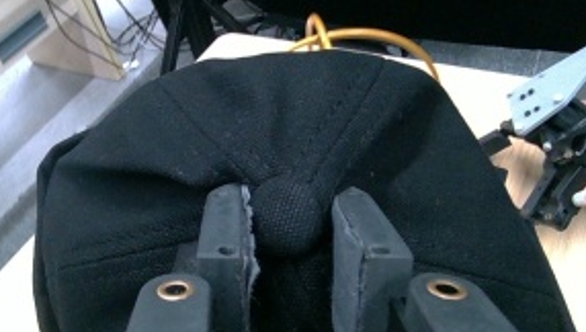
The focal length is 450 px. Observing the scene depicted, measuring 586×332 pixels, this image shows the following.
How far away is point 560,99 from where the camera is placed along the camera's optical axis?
0.374 meters

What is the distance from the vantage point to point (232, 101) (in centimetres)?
14.9

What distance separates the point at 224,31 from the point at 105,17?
1.823 ft

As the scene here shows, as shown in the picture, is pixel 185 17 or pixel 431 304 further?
pixel 185 17

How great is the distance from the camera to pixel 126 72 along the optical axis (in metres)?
1.818

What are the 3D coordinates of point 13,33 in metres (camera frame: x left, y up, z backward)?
(0.899, 0.428, -1.356)

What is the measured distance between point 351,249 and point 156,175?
0.065m

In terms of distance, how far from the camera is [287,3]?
1.682 meters

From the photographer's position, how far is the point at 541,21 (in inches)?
53.69

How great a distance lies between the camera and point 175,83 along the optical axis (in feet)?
0.540

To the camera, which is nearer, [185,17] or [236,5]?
[185,17]

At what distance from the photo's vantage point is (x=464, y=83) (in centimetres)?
61.2

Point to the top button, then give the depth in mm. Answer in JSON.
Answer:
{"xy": [287, 218], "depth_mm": 107}

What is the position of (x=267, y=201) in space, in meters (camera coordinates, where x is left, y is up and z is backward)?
(0.007, -0.009, -0.110)

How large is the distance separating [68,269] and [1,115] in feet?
6.618

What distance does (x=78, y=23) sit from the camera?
1.536 metres

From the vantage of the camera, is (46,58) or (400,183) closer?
(400,183)
